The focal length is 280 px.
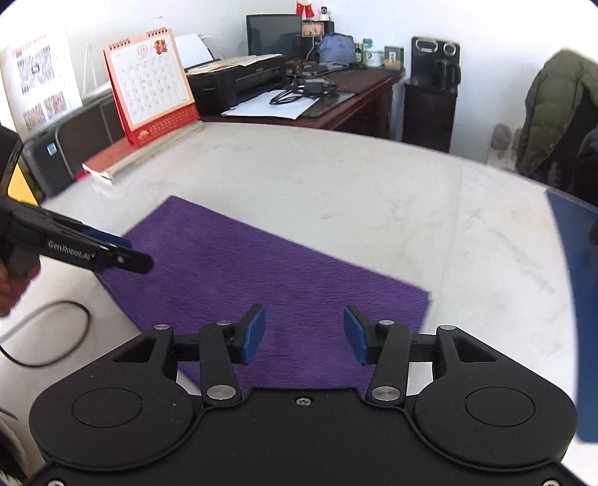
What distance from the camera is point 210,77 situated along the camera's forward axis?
2.255 feet

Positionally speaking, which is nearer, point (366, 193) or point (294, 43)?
point (366, 193)

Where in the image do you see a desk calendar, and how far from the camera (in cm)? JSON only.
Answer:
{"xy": [153, 86], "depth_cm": 46.5}

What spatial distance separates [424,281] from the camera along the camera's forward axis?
232 mm

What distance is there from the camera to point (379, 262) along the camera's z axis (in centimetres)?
25.5

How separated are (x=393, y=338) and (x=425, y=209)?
260mm

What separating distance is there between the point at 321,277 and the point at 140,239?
22.8 cm

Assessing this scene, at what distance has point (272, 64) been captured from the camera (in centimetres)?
84.5

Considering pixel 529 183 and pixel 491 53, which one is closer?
pixel 529 183

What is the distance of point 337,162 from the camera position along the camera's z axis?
0.405 meters

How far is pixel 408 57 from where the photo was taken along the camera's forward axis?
138.1 centimetres

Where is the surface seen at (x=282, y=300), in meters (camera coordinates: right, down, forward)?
(-0.017, 0.045, 0.226)

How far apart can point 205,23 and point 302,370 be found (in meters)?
1.361

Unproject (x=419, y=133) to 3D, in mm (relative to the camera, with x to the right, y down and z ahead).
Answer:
(681, -653, 1439)

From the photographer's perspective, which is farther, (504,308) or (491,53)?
(491,53)

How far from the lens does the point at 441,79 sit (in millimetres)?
1223

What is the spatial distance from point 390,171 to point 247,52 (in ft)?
4.075

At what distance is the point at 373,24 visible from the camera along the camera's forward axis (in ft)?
4.417
